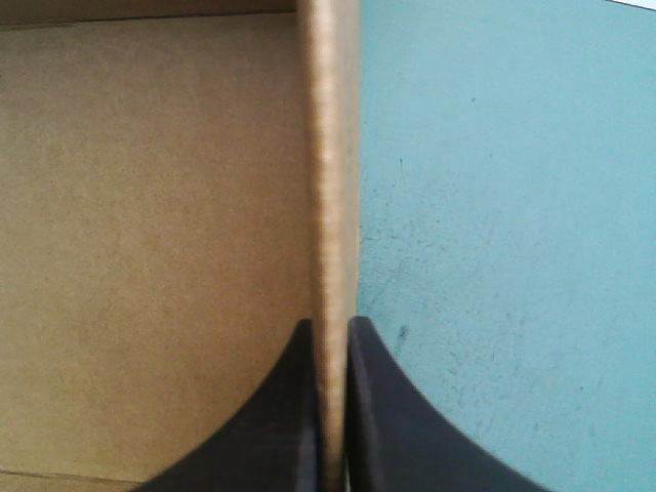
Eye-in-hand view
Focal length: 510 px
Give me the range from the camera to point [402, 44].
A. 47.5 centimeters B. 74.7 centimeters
A
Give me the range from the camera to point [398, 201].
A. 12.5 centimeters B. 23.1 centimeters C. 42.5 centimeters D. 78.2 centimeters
C
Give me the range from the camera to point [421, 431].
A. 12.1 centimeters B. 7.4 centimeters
B
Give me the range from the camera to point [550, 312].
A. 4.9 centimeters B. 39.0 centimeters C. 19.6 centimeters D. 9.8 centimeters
B
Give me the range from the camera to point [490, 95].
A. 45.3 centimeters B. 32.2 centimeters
A
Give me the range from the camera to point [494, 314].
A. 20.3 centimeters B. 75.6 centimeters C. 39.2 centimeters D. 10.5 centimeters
C
